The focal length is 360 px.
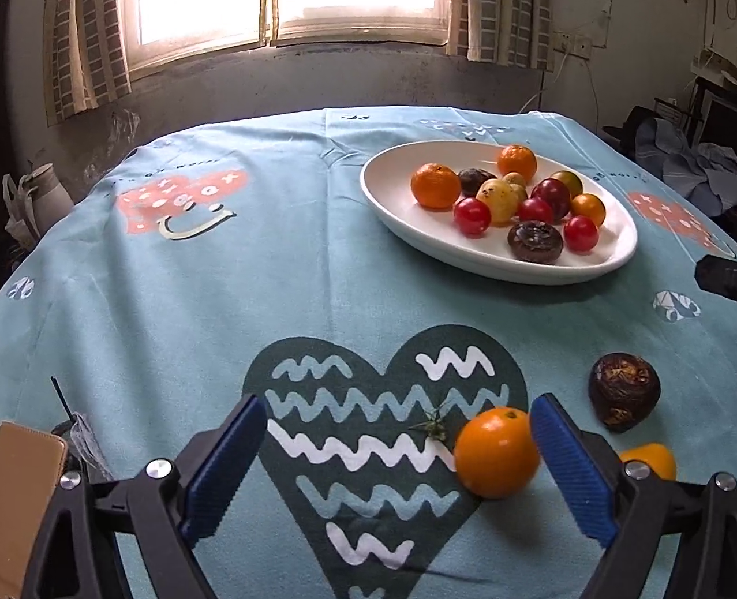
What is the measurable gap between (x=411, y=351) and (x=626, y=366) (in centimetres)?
12.2

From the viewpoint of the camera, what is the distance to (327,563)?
11.0 centimetres

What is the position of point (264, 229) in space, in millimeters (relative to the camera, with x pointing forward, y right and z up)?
(279, -86, 57)

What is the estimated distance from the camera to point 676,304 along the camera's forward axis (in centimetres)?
20.7

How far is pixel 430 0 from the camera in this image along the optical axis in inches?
31.41

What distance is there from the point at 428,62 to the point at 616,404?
3.646ft

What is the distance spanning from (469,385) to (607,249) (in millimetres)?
192

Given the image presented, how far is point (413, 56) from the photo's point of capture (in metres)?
0.90

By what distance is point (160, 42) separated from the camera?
2.522 ft

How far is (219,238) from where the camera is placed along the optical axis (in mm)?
268

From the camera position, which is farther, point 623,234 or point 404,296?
point 623,234

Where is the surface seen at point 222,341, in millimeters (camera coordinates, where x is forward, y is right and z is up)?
(194, -86, -24)

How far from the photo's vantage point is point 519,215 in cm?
27.2

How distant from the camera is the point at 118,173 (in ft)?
1.34

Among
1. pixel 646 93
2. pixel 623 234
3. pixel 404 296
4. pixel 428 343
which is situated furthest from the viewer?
pixel 646 93

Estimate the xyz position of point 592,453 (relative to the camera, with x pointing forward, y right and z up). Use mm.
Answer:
(69, 55, -39)

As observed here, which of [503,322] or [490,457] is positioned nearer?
[490,457]

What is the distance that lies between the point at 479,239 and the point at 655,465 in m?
0.21

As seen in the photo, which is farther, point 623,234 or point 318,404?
point 623,234

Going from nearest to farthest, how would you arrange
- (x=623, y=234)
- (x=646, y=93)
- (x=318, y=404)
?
(x=318, y=404) → (x=623, y=234) → (x=646, y=93)

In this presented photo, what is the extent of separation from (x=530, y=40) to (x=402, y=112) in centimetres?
61.0

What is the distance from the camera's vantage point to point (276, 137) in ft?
1.55

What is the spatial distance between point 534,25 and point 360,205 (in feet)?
3.08
